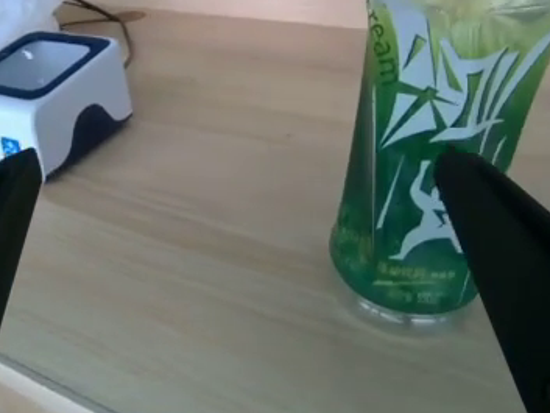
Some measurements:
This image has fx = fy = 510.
The camera sees the spot at pixel <546, 293> at a depth of 94 mm.
The depth of the spot at pixel <3, 228> is 93 mm.
The photo places the spot at pixel <184, 0> at a depth of 659 mm.
The spot at pixel <329, 173> appears at a camera distance of 364 mm.
Along the camera's viewing axis, the spot at pixel <242, 35> is 586 mm out.
